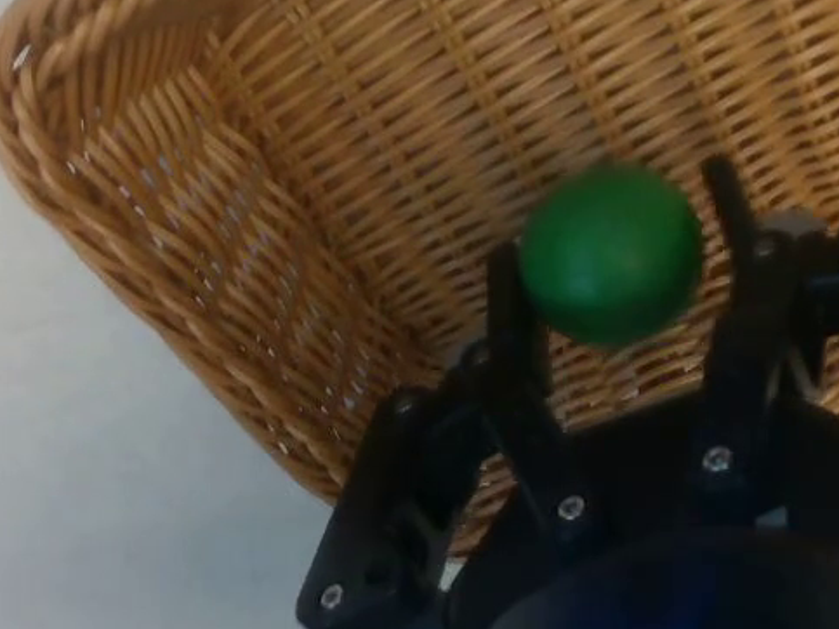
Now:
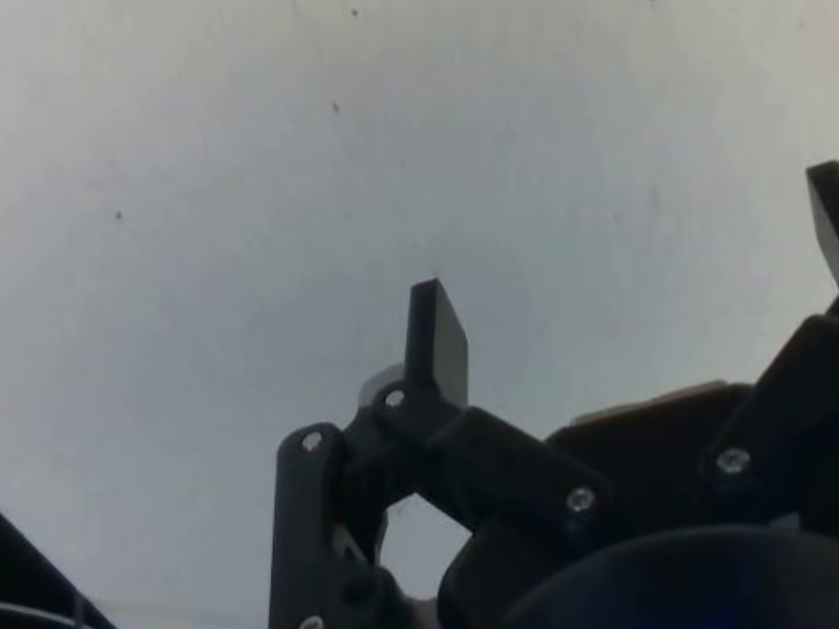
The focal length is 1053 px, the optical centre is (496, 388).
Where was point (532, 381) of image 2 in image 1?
out of view
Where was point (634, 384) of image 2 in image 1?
out of view
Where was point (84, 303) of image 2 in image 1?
out of view
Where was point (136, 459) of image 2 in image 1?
out of view
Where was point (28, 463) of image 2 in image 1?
out of view
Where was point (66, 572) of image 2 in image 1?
out of view
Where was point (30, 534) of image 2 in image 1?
out of view
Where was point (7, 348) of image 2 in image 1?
out of view
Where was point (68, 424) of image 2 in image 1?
out of view
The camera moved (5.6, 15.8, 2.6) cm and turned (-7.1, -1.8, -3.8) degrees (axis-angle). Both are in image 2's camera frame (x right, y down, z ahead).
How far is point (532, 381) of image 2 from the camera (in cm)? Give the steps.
Same point in image 1: out of view, so can't triangulate
Estimated depth ≈ 51.6 cm
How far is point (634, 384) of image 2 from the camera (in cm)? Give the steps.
Same point in image 1: out of view, so can't triangulate
Estimated depth ≈ 51.4 cm
